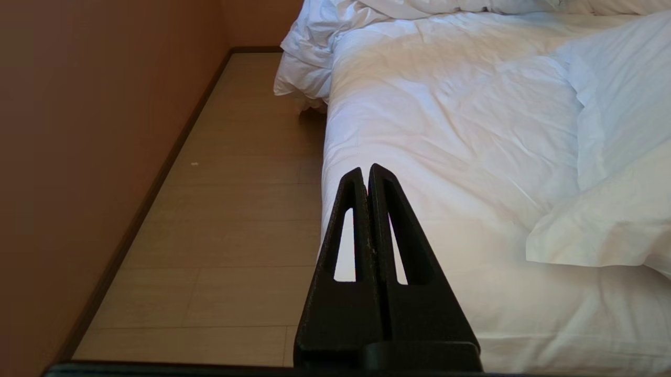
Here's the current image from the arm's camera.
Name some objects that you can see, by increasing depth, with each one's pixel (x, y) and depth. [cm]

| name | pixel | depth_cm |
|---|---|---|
| white pillow | [621, 76] | 56.6 |
| bed with white sheet | [475, 115] | 67.1 |

